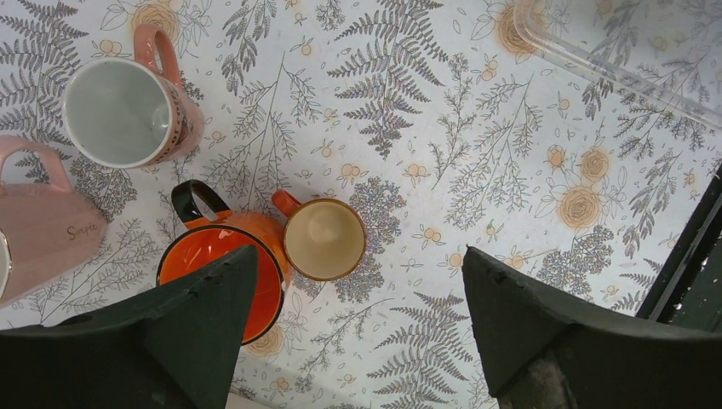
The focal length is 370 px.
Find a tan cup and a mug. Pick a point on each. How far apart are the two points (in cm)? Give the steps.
Tan cup: pixel (324, 234), depth ≈ 28.4 cm
Mug: pixel (131, 115), depth ≈ 29.2 cm
Difference in the image plane ≈ 18.3 cm
Depth difference = 29.2 - 28.4 = 0.8 cm
Straight-line distance = sqrt(difference in the image plane^2 + depth difference^2) = sqrt(18.3^2 + 0.8^2) = 18.3 cm
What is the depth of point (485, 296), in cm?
11.9
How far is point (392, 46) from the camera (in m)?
0.316
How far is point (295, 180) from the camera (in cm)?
32.9
